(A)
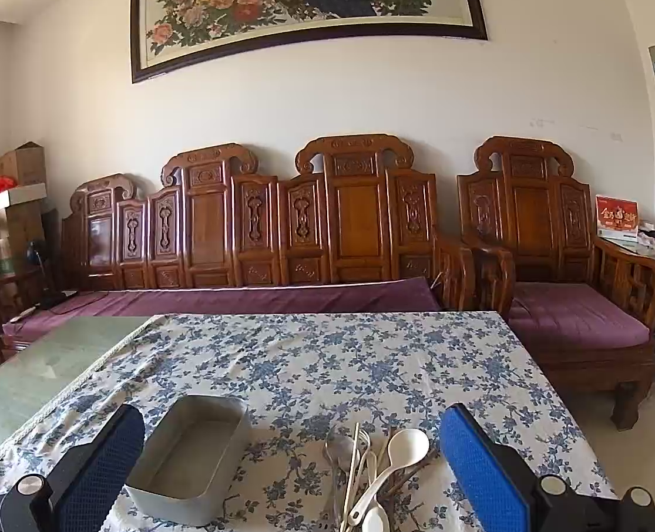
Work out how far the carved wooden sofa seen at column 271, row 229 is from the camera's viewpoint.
162 cm
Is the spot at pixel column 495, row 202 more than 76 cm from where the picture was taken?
yes
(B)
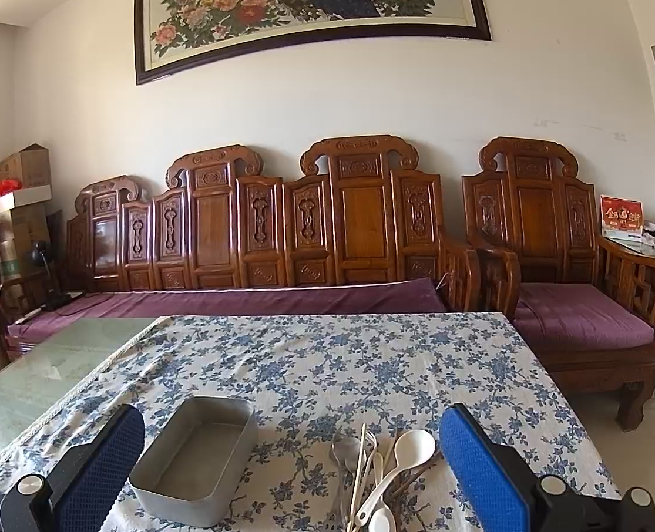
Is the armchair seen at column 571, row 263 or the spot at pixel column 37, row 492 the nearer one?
the spot at pixel column 37, row 492
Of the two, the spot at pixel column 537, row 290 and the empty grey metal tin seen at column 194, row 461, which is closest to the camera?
the empty grey metal tin seen at column 194, row 461
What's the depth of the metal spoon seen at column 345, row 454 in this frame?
45 cm
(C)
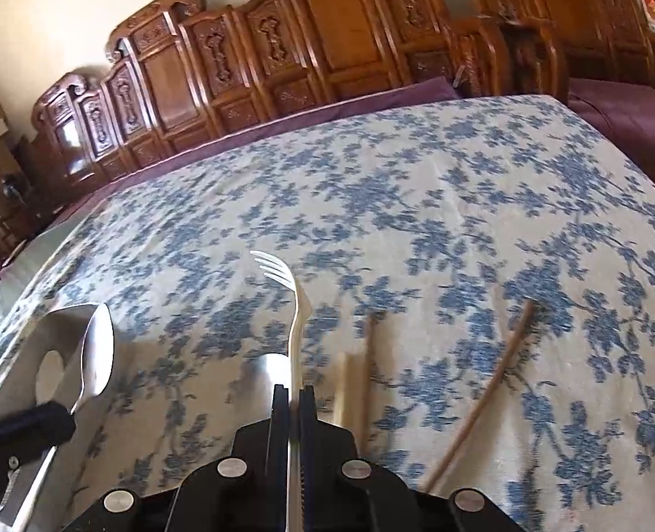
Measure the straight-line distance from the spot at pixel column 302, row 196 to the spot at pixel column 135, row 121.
134 cm
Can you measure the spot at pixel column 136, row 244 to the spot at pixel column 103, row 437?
32 cm
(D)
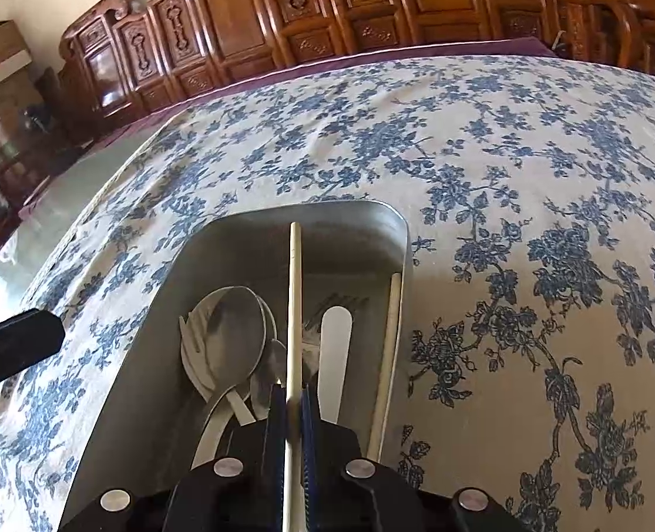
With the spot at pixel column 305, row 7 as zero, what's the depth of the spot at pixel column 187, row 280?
-80 cm
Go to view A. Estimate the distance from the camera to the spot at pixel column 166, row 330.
86 cm
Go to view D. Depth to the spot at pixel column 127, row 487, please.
13 cm
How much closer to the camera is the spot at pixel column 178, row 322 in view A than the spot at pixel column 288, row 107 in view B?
63 cm
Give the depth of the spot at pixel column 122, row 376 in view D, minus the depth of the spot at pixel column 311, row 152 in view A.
-143 cm
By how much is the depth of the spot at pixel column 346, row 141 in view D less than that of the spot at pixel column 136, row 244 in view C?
12 cm
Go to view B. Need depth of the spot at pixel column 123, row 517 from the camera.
32 cm
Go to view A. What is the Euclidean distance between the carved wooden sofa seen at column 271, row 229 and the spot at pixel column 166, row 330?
84 cm
